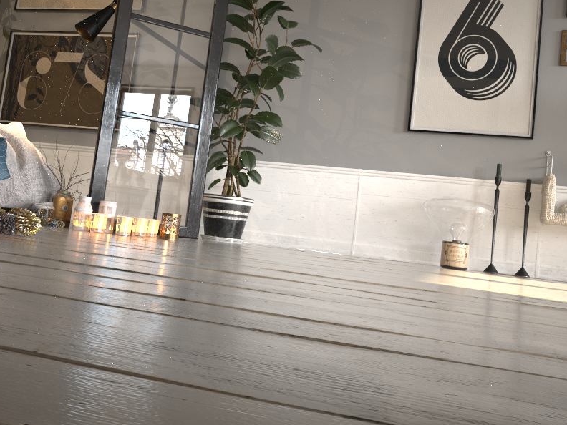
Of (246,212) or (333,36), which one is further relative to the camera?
(333,36)

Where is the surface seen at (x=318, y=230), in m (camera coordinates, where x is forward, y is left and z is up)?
(4.48, -0.24, -0.12)

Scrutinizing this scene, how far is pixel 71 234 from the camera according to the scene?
280 centimetres

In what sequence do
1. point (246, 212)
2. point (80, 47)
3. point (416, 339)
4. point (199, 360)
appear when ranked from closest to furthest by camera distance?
point (199, 360)
point (416, 339)
point (246, 212)
point (80, 47)

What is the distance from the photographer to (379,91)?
4.40m

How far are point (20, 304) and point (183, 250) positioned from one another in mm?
1723

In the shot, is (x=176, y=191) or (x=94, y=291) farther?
(x=176, y=191)

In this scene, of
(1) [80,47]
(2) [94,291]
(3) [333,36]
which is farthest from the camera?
(1) [80,47]

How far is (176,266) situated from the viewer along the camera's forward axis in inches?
67.3

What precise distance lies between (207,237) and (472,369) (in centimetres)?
341

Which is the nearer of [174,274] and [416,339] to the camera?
[416,339]

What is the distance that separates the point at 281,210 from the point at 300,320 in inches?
142

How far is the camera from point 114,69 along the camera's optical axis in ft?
11.3

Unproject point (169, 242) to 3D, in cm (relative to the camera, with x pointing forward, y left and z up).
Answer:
(315, 56, -14)

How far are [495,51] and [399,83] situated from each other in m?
0.67

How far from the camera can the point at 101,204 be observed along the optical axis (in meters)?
3.32

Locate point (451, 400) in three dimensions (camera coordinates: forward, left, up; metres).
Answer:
(0.56, -0.15, -0.16)

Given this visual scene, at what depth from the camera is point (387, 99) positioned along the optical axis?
4.39 m

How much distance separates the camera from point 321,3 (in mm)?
4564

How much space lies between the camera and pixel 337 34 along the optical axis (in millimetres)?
4513

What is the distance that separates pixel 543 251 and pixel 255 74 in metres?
2.15

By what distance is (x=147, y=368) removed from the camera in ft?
1.84

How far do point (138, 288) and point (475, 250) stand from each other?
3.39 meters
